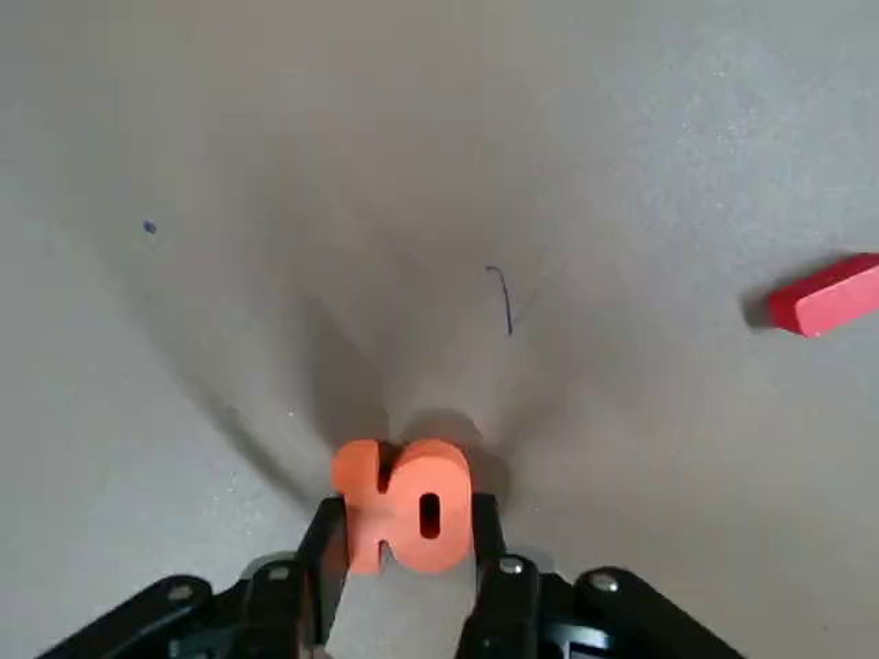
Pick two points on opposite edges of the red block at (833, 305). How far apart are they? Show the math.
Real span ≈ 1.6 cm
Edge pixels: (818, 272), (842, 324)
Span in the image = √((842 − 818)² + (324 − 272)²) = 57 px
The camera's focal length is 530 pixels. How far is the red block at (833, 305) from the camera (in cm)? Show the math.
Depth = focal length × real span / span in the image = 530 × 1.6 / 57 = 14.9 cm
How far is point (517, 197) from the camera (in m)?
0.143
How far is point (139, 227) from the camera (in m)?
0.141
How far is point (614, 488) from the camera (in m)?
0.164
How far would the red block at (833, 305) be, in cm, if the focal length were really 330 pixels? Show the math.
Depth = focal length × real span / span in the image = 330 × 1.6 / 57 = 9.3 cm
